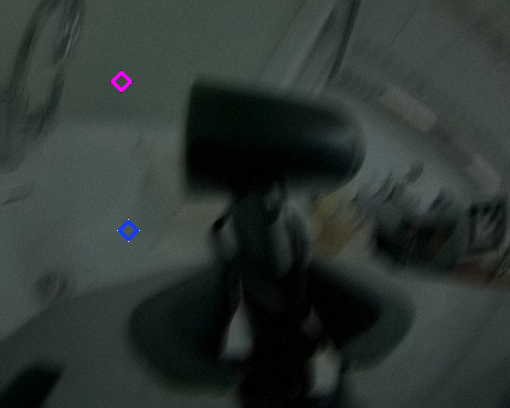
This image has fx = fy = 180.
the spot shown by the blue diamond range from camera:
38 cm.
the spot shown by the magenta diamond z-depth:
41 cm.
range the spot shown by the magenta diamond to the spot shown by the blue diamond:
43 cm.
